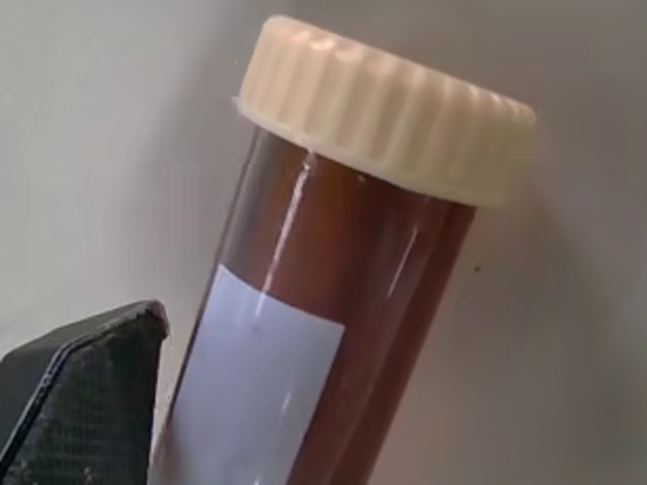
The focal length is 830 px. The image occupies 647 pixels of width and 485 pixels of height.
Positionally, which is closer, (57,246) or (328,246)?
(328,246)

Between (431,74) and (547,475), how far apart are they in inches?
2.18

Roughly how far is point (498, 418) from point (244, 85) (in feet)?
0.18

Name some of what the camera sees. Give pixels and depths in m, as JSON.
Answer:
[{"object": "loose tube", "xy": [311, 456], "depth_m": 0.092}]

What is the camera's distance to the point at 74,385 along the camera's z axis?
81 mm

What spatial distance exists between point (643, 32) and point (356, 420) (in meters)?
0.06

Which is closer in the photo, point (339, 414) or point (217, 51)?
point (339, 414)

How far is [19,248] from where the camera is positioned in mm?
131

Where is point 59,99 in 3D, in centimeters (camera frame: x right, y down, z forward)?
(-4.0, -2.1, 12.8)

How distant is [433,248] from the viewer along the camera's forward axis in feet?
0.29

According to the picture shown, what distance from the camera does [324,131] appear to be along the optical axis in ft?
0.29

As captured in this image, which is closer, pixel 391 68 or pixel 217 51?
pixel 391 68

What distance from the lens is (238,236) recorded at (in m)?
0.09

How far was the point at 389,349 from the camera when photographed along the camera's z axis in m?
0.09

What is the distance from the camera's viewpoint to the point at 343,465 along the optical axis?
3.68 inches

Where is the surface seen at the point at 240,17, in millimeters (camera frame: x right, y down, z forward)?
(-12, -32, 119)

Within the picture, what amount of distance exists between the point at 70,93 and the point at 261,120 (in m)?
0.05

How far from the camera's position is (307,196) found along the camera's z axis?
0.09m
